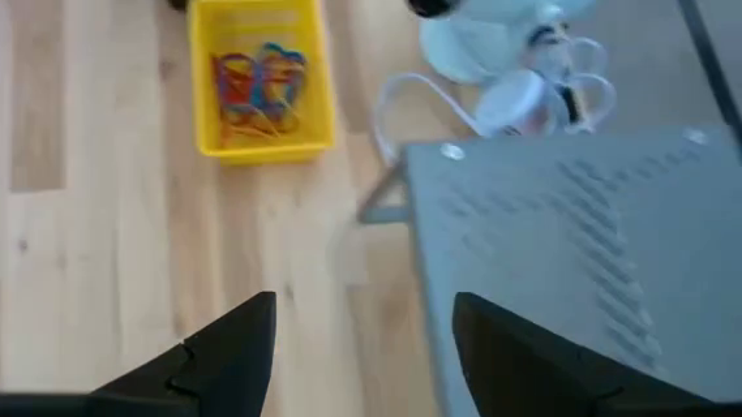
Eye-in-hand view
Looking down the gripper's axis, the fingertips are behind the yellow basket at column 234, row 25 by 350 mm.
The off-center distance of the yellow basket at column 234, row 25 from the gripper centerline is 98 mm left.
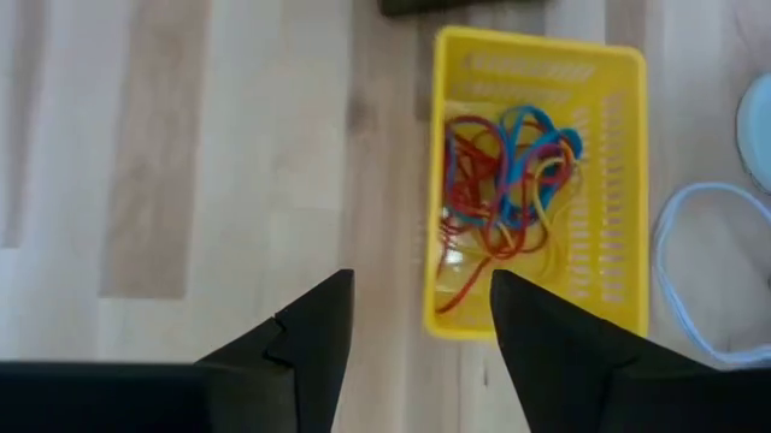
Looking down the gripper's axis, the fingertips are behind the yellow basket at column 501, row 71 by 142 mm.
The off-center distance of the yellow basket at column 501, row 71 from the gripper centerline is 55 mm right.
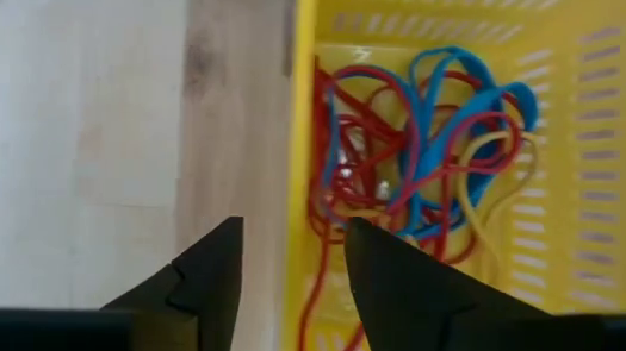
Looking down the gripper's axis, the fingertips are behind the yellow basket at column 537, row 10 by 56 mm.
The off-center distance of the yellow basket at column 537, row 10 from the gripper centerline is 91 mm right.
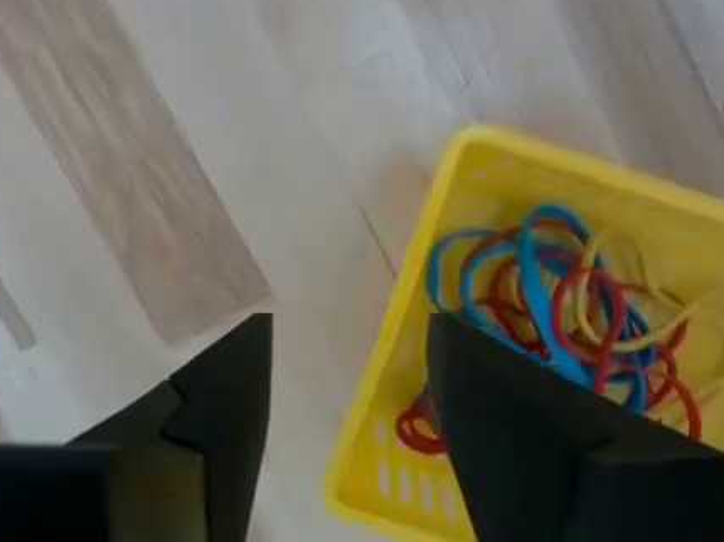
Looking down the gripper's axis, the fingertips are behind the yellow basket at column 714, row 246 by 71 mm.
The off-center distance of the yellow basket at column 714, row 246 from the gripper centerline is 126 mm right.
